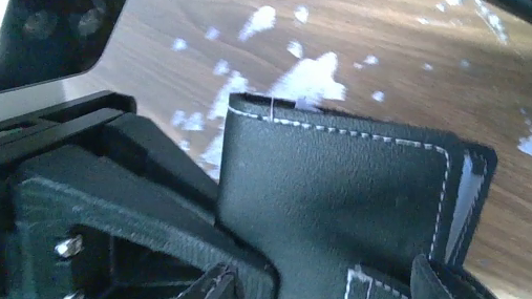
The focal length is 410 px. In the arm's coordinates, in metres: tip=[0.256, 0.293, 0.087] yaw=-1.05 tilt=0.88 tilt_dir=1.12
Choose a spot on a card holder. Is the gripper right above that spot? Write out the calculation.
Card holder: pixel (335, 193)
Going straight down, the gripper lands at: (360, 279)
Offset right in the image ≈ -0.002 m
Offset up in the image ≈ 0.022 m
Image right, in the arm's axes = (cos(yaw), sin(yaw)) = (cos(-1.05), sin(-1.05)) = (0.498, -0.867)
Image up, in the arm's axes = (-sin(yaw), cos(yaw)) = (0.867, 0.498)
Move = offset right × image right + offset up × image up = -0.002 × (0.498, -0.867) + 0.022 × (0.867, 0.498) = (0.018, 0.013) m
New position = tip + move = (0.256, 0.293) + (0.018, 0.013) = (0.274, 0.306) m
Distance to move = √(0.018² + 0.013²) = 0.022 m
Lined up (within 0.02 m)? 0.022 ≥ 0.02, so no
